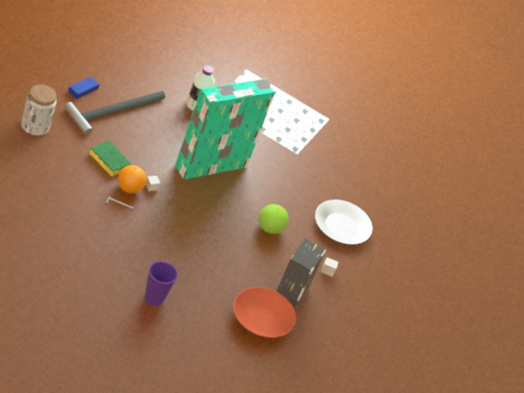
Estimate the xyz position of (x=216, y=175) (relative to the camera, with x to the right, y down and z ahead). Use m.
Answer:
(-0.128, -0.059, 4.507)

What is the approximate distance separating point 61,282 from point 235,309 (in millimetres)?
450

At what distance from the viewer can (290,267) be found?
13.623ft

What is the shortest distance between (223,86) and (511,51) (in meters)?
1.387

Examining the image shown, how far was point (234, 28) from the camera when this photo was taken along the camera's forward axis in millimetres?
4998

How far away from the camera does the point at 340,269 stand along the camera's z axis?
4.383 metres

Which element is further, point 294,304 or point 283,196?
point 283,196

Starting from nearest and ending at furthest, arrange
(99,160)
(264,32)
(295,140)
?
(99,160), (295,140), (264,32)

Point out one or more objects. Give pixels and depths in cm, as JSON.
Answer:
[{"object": "bottle", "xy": [199, 83], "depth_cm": 460.6}, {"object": "cup", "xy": [160, 282], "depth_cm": 402.6}]

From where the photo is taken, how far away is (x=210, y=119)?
169.83 inches

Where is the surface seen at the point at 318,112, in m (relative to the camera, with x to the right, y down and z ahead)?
(0.171, -0.252, 4.827)

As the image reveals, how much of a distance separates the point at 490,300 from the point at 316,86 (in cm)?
89.9

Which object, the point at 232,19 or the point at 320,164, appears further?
the point at 232,19

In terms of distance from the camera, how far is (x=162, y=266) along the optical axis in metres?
4.085

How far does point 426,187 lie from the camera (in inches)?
185.96

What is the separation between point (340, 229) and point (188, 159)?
0.470m

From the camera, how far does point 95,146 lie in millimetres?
4415

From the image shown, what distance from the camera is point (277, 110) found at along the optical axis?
4.781 meters
